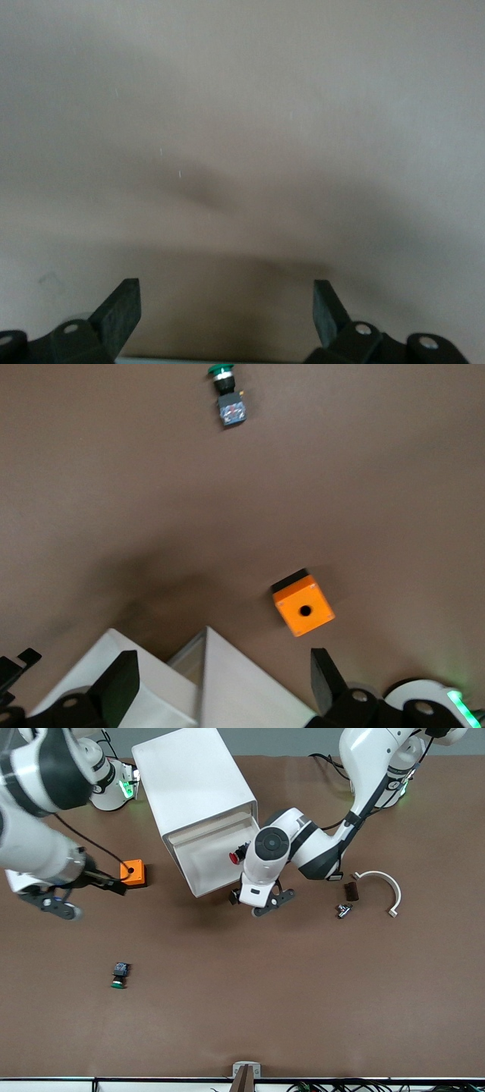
| the box at 303,608 left/right of gripper | right |
| the box at 303,608 along-axis distance ahead of gripper | 32.3 cm |
